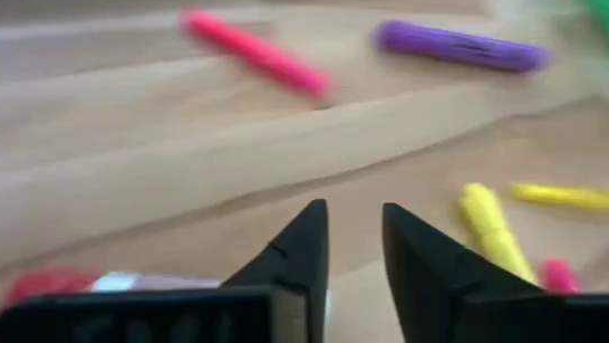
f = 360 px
Question: Which way, up or down in the wrist camera picture, should the jaws move so they point straight at the red-and-white marker @ (67, 283)? Answer in a sentence.
Answer: To aim directly at the red-and-white marker @ (67, 283), the end effector must shift, in its own camera frame, down.

Question: How far ahead, along the approach direction, is the red-and-white marker @ (67, 283) from the gripper fingers? Answer in a sentence.
Answer: Projected onto the approach axis, the distance from the fingertips to the red-and-white marker @ (67, 283) comes to 1.9 centimetres.

Question: lateral offset of the red-and-white marker @ (67, 283) from the gripper fingers? Answer in a sentence.
Answer: The lateral offset of the red-and-white marker @ (67, 283) from the gripper fingertips is 11.3 centimetres left.

